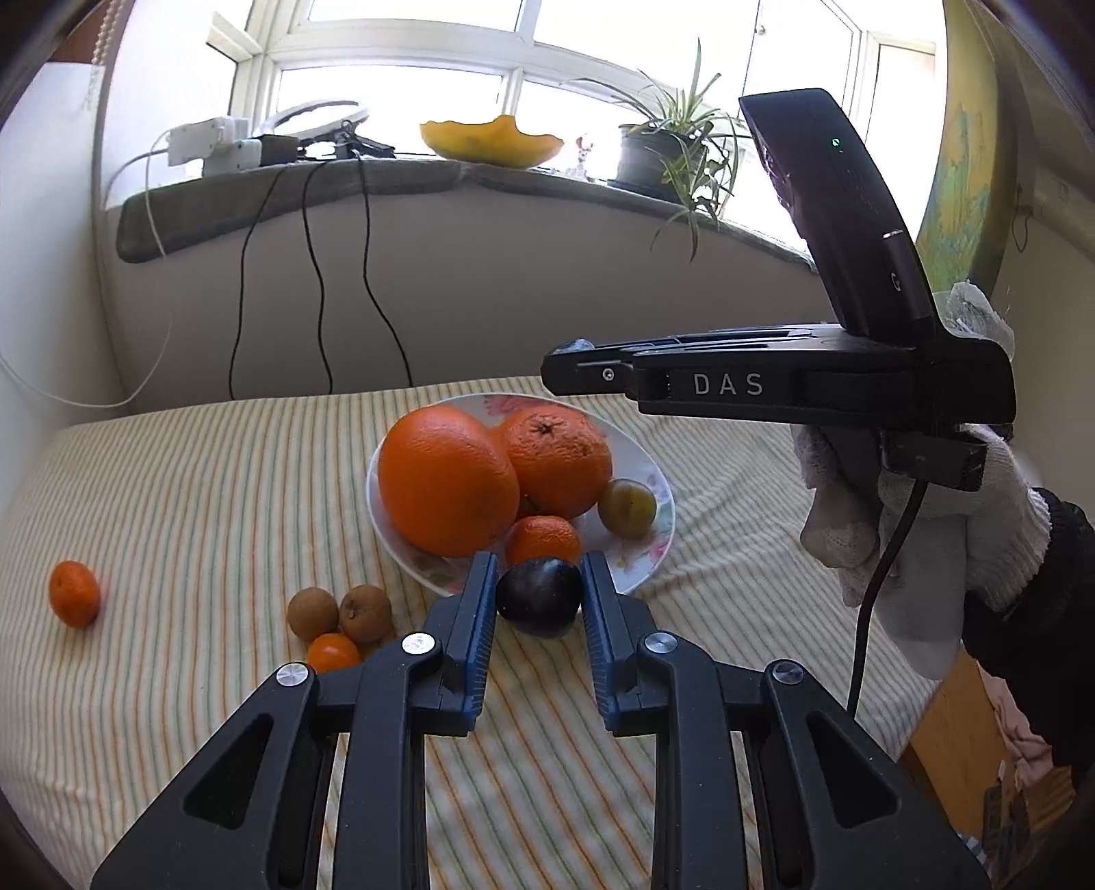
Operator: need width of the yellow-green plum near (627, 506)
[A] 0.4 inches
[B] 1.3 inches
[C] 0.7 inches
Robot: B
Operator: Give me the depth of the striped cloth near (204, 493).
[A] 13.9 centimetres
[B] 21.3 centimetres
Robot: B
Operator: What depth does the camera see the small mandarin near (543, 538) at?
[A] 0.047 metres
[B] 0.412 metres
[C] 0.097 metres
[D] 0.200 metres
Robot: D
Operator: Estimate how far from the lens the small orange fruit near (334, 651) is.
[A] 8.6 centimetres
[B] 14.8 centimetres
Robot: B
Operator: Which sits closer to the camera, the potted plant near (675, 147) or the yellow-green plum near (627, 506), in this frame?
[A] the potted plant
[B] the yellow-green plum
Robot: B
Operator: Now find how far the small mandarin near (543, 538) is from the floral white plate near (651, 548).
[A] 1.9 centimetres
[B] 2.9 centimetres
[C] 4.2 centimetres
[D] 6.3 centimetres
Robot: D
